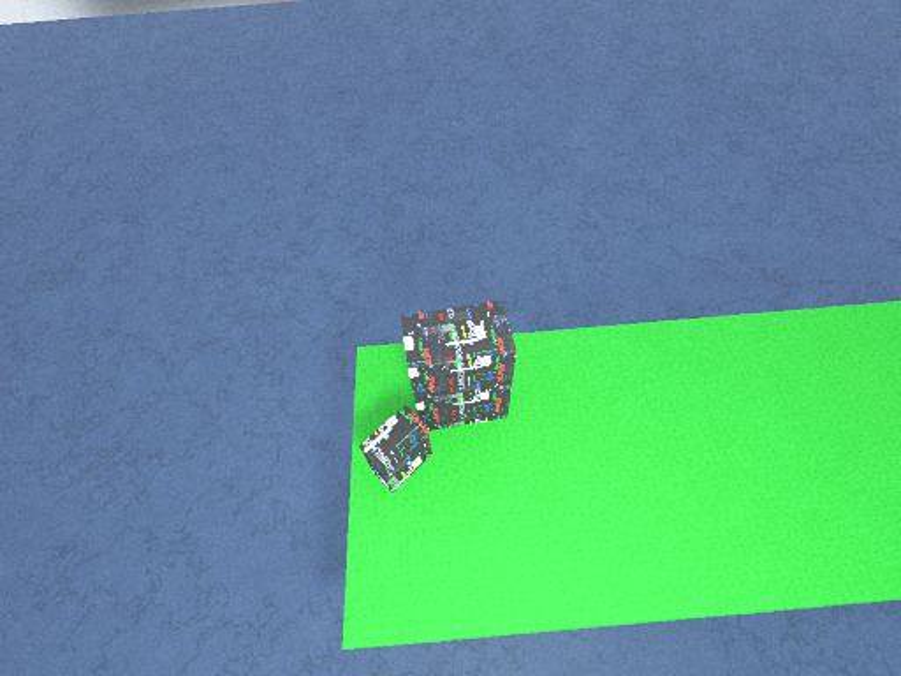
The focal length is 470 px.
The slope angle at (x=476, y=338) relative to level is 0 degrees.
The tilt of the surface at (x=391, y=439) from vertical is 90 degrees.
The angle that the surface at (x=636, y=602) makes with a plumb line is 90 degrees.
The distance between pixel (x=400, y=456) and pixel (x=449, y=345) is 20.3 cm.
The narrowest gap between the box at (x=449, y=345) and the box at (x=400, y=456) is 1.6 cm.
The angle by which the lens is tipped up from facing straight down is 35 degrees.
